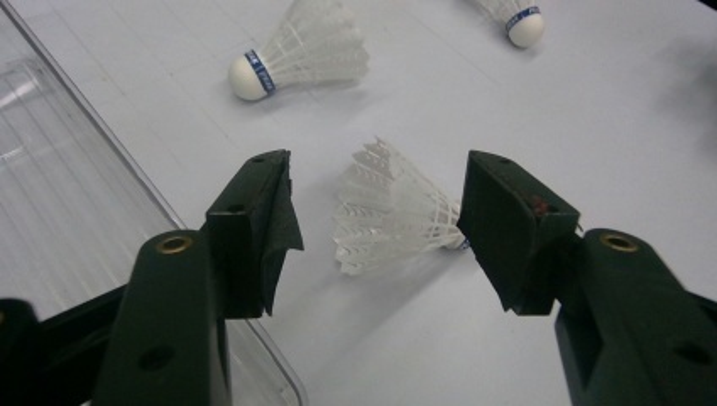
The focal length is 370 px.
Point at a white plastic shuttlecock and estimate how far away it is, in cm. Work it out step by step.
Location: (311, 53)
Endpoints: (238, 57), (359, 33)
Apparent span = sqrt((359 - 238)^2 + (57 - 33)^2) = 123 px
True span ≈ 7.4 cm
Distance from the camera = focal length * true span / apparent span = 370 * 7.4 / 123 = 22.3 cm
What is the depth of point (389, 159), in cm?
15.7
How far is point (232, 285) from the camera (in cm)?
8.2
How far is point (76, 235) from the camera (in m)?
0.18
